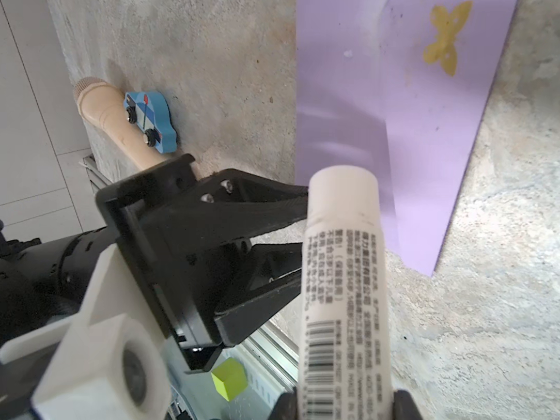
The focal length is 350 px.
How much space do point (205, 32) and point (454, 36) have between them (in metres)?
0.20

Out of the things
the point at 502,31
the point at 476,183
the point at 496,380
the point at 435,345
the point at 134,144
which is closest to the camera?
the point at 502,31

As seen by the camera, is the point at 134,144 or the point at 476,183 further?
the point at 134,144

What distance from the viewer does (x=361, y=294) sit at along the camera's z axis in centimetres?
8.8

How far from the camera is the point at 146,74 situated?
38.7cm

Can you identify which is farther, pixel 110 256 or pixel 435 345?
pixel 435 345

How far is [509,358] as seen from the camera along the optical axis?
0.534ft

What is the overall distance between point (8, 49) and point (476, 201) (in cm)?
71.4

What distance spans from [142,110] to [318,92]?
0.772 feet

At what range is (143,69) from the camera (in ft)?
1.28

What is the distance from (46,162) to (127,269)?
0.63 metres

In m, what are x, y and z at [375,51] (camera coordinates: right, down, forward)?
(0.048, -0.072, 0.165)

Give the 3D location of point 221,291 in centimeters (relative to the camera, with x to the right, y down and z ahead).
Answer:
(-2.8, 4.0, 19.0)

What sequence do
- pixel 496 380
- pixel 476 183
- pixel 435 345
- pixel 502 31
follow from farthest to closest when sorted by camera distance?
1. pixel 435 345
2. pixel 496 380
3. pixel 476 183
4. pixel 502 31

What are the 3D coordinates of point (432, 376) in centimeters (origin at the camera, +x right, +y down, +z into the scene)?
(9.9, 10.1, 20.9)

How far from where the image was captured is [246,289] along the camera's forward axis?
0.615 feet

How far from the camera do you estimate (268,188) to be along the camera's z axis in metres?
0.19

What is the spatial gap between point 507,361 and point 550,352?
0.95 inches

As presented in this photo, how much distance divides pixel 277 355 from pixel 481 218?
27.2cm

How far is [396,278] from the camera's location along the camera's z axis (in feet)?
0.68

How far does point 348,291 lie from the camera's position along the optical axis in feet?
0.29

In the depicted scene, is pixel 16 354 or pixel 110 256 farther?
pixel 110 256

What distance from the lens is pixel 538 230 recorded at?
133 millimetres
